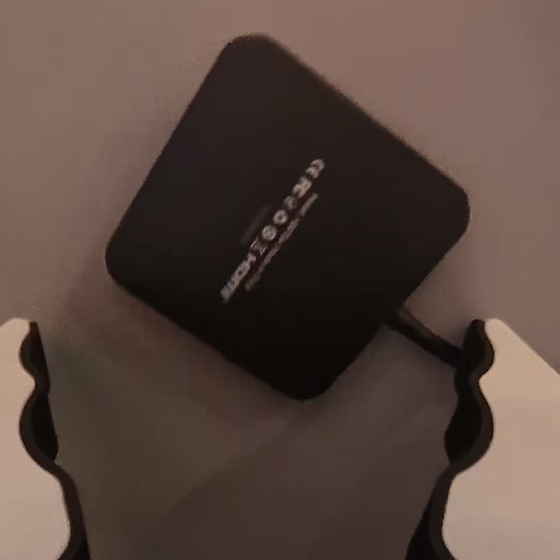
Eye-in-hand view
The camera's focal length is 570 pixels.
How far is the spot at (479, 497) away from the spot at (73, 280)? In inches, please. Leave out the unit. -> 4.2
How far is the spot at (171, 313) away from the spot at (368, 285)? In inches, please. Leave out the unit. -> 1.8
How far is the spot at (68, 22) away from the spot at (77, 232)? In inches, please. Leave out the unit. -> 1.8
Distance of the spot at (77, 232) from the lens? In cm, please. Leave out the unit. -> 13.9
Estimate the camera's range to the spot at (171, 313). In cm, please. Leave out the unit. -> 13.0
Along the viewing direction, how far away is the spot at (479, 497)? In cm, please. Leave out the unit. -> 7.7
